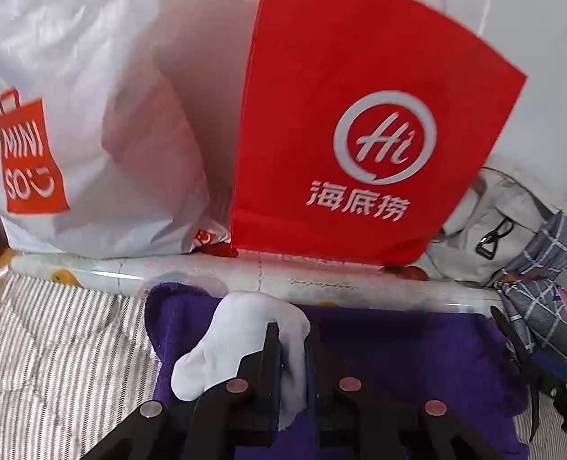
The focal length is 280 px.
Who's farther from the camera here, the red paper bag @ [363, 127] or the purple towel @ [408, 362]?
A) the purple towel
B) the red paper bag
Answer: A)
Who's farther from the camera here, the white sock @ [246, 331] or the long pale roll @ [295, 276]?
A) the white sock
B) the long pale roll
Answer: B)
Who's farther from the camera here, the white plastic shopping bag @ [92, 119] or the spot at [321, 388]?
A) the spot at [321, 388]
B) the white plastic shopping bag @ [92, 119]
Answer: B)
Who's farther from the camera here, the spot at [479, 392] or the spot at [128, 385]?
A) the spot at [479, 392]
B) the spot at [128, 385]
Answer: A)
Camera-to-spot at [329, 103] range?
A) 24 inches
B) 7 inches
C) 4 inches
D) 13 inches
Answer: B)
